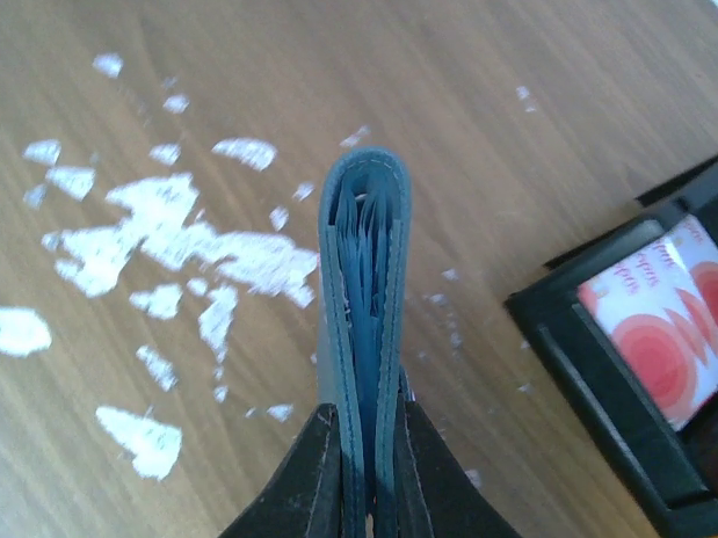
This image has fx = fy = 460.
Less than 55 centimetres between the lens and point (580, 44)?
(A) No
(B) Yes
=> (B) Yes
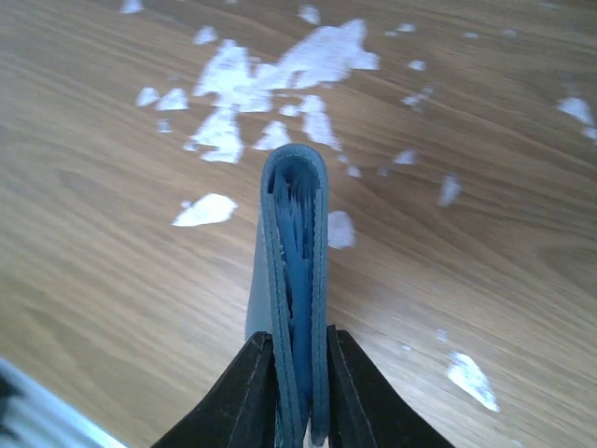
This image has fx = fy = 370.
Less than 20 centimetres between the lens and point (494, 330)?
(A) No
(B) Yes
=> (B) Yes
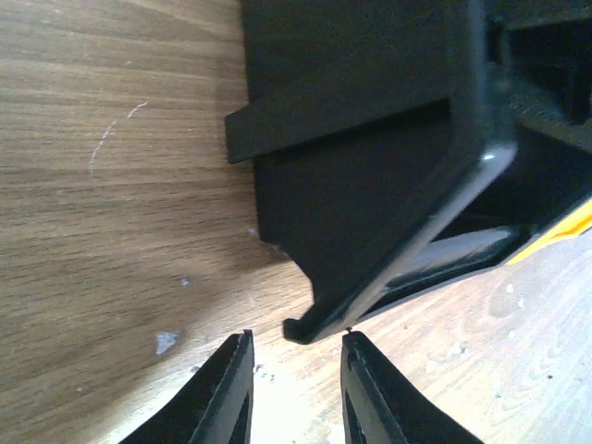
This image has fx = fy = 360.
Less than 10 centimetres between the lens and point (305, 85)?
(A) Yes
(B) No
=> (A) Yes
